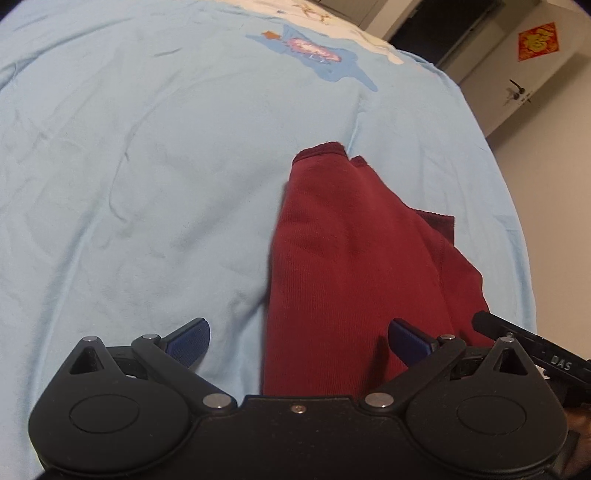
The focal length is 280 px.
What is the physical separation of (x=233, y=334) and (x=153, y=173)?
13.6cm

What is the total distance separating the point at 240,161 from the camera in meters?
0.228

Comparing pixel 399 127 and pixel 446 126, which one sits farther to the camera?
pixel 446 126

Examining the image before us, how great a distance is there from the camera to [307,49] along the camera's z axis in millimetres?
446

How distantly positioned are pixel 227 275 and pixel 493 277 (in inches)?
14.10

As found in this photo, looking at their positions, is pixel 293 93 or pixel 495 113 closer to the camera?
pixel 293 93

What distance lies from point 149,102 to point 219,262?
0.626ft

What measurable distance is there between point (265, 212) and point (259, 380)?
0.124 metres

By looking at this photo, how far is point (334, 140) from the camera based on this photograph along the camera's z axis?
0.995ft

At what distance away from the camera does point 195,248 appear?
177mm

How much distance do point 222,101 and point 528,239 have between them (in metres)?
1.710

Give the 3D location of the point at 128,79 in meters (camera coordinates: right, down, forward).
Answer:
(-0.195, -0.199, 0.220)

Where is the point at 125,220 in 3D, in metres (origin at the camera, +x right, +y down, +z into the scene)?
(-0.121, -0.024, 0.163)

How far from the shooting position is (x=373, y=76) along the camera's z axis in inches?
20.29

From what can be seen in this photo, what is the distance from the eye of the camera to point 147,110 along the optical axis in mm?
212

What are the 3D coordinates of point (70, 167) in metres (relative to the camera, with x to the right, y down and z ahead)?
(-0.184, -0.071, 0.156)

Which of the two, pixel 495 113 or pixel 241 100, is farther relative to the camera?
pixel 495 113

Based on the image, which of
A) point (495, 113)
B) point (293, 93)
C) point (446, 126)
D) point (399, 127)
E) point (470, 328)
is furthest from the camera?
point (495, 113)

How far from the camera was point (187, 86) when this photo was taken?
0.249 metres

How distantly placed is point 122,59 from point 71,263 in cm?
28.5

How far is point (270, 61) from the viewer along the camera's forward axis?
1.153 ft

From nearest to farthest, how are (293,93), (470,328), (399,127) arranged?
(470,328)
(293,93)
(399,127)

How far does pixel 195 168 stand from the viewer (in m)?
0.205
